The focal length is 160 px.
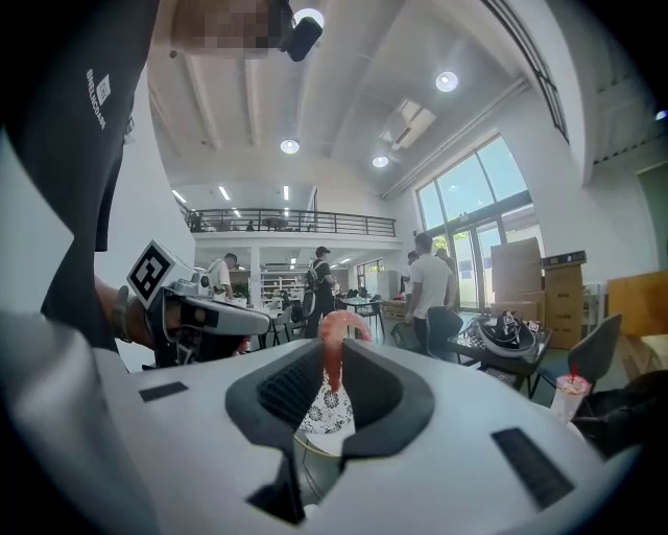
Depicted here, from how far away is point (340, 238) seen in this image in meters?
5.394

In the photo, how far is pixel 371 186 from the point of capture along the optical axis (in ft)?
19.442

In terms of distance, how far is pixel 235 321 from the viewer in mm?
157

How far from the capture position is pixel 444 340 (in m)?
1.230

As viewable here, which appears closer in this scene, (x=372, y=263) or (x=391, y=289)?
(x=391, y=289)

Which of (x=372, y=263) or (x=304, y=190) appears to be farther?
(x=372, y=263)

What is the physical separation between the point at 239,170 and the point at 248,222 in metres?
2.075

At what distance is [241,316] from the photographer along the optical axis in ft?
0.527

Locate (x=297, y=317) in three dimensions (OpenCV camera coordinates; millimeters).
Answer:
(-861, 1234, 3481)

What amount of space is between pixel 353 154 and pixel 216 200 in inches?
230.13

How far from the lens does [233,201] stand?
5689 millimetres

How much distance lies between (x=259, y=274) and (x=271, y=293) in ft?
2.389

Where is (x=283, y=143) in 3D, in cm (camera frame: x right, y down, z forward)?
(-142.1, -330.0, 358.0)

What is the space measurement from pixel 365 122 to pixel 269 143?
3336 millimetres

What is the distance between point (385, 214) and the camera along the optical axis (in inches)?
243.65

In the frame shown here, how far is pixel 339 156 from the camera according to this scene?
16.686 feet

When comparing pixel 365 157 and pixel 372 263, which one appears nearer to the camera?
pixel 365 157
